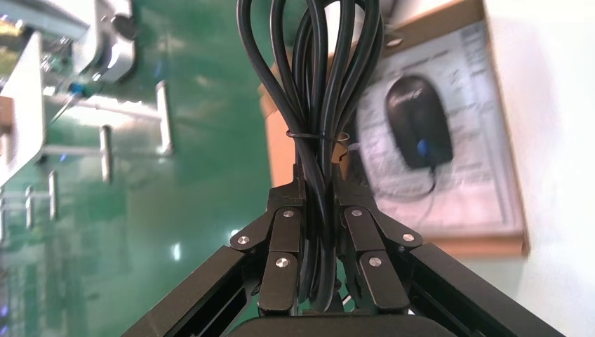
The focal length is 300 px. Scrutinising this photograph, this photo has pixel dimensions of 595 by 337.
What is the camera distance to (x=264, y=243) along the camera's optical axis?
0.349 feet

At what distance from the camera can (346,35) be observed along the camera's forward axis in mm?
124

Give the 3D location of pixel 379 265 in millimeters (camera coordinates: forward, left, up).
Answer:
(90, -26, -29)

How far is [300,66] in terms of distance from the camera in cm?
14.0

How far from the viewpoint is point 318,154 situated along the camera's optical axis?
0.134 metres

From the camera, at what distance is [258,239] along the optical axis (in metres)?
0.106

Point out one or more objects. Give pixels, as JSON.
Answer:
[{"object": "thick black coiled power cord", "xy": [313, 84]}]

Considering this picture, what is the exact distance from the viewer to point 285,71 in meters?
0.137

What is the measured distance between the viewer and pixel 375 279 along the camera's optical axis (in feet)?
0.277

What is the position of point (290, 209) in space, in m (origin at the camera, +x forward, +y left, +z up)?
(0.122, 0.001, -0.017)

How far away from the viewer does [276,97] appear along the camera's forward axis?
133 millimetres
